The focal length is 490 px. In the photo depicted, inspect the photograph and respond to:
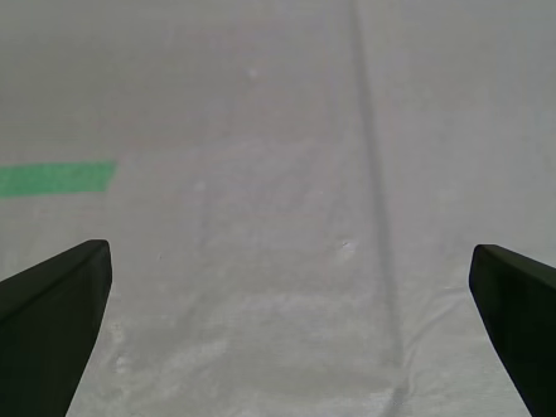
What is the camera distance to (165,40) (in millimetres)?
307

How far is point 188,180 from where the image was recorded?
0.297 metres

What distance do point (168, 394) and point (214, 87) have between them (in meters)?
0.186

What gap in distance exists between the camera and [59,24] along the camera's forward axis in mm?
302

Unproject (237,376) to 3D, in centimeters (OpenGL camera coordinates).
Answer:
(-2.3, -9.6, -28.5)

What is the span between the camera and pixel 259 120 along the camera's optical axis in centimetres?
30.6

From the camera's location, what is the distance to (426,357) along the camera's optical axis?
297mm

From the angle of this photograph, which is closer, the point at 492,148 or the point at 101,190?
the point at 101,190

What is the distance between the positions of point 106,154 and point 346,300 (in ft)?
0.560

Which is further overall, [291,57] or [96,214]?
[291,57]

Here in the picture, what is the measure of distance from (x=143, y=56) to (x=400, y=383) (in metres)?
0.255

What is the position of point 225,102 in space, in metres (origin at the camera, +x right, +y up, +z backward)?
(-0.034, 0.067, -0.305)

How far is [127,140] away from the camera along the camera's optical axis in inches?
11.68

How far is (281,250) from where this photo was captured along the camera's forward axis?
0.974ft

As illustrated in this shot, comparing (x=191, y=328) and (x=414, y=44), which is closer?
(x=191, y=328)

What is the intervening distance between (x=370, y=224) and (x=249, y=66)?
12.7 centimetres

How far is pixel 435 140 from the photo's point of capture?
12.40 inches

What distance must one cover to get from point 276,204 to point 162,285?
0.084 m

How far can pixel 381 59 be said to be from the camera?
0.318 meters

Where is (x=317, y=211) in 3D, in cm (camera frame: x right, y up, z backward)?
(2.4, -0.1, -30.2)
